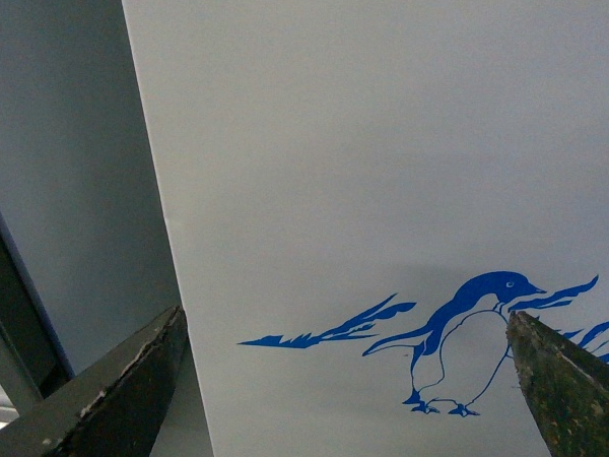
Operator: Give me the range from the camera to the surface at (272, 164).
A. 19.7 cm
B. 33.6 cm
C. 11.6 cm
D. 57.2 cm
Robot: A
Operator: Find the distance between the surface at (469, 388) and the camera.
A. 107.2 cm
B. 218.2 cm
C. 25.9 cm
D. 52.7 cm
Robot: C
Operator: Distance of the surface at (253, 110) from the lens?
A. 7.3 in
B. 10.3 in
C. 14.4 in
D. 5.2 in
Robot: A
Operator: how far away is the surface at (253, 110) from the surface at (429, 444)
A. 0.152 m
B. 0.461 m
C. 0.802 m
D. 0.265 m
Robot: D
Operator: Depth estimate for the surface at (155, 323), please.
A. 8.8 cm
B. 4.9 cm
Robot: A
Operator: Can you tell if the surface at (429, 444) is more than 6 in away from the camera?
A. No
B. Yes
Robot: B
